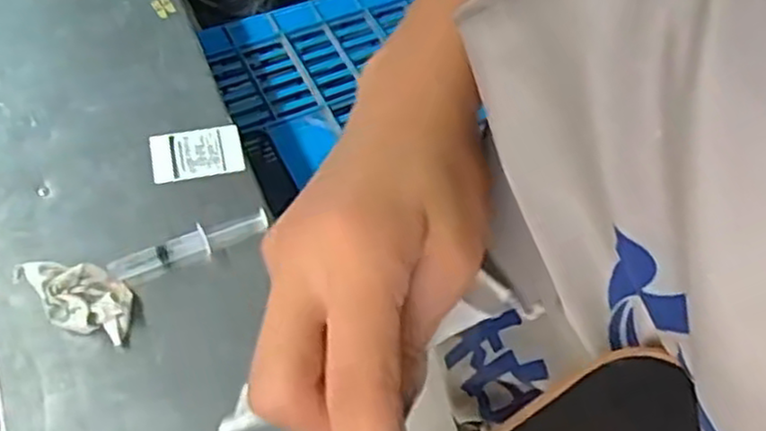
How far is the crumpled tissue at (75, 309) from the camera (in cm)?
56.0
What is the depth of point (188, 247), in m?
0.58
